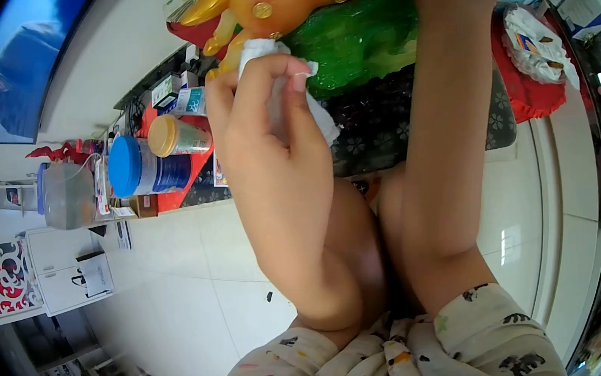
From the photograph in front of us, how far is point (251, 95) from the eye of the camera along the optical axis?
11.6 centimetres

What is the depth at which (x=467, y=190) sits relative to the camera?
0.529 ft

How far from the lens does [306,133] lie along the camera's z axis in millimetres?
133

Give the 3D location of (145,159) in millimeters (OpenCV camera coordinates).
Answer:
(-310, -55, 390)

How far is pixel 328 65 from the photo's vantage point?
150 mm

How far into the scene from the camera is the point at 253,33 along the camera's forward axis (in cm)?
13.2

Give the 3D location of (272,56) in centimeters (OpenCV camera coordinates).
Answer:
(-1.7, -7.7, 12.1)

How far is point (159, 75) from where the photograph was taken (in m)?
0.556

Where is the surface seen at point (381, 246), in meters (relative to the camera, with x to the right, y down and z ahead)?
(0.126, 0.091, 0.341)

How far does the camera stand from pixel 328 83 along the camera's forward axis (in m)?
0.155

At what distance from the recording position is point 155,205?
1.863ft

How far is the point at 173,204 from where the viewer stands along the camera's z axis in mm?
566
